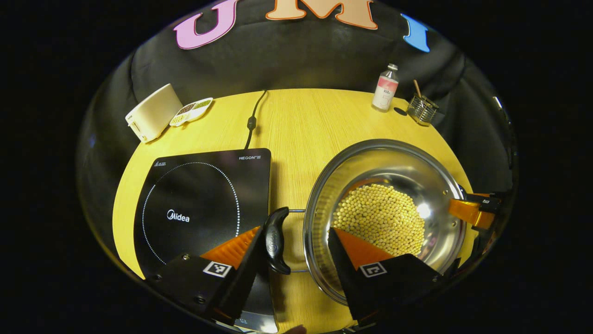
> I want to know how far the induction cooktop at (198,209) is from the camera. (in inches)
about 6 in
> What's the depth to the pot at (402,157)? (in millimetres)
about 174 mm
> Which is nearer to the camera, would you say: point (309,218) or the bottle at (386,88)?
point (309,218)
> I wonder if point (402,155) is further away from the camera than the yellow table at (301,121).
no
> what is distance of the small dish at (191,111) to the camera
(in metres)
about 0.38 m
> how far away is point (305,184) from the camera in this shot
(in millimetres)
about 237 mm
